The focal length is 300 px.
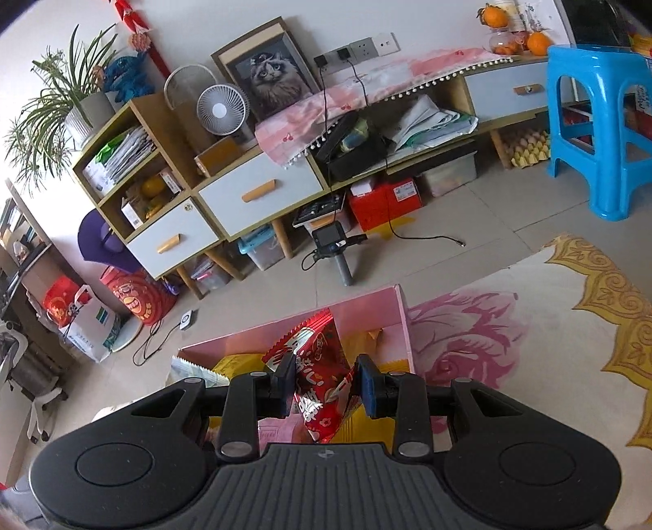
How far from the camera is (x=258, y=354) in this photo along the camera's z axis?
11.51 inches

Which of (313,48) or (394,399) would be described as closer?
(394,399)

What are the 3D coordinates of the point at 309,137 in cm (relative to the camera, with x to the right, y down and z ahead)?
(-5.4, -43.7, 80.1)

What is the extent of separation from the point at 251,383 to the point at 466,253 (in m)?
0.768

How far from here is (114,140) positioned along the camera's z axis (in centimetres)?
73.9

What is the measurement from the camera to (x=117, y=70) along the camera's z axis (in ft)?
2.269

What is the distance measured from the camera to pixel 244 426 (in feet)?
0.214

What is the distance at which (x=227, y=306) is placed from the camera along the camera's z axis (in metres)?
1.080

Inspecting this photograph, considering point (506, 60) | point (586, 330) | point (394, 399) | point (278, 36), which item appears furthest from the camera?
point (278, 36)

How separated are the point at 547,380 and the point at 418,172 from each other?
0.869m

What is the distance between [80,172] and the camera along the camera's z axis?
788 millimetres

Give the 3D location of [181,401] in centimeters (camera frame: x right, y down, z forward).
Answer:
(-4.1, 3.2, 7.4)

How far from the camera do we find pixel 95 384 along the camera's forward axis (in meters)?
1.207

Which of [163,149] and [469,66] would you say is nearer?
[469,66]

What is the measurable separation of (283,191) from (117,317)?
129.9 cm

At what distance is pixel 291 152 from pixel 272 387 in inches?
33.60

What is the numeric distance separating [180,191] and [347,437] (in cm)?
111.5

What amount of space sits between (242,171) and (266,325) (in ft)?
2.400

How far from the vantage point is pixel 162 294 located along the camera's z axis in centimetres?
127.0

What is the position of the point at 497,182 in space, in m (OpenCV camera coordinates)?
(0.583, -0.363, 0.877)

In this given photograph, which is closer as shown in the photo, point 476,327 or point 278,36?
point 476,327

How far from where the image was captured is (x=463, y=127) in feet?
2.501

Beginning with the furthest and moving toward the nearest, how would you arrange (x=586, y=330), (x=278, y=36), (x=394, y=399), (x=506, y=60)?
(x=278, y=36)
(x=506, y=60)
(x=586, y=330)
(x=394, y=399)
